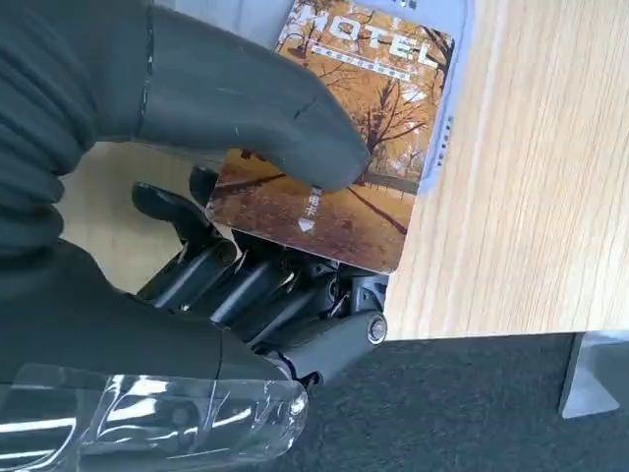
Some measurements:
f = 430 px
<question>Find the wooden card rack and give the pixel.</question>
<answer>This photo doesn't show any wooden card rack.</answer>
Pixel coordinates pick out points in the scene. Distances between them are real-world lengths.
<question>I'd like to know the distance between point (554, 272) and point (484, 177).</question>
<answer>About 80 mm, straight-line.</answer>
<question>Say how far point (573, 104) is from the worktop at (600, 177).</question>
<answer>Straight line: 48 mm.</answer>
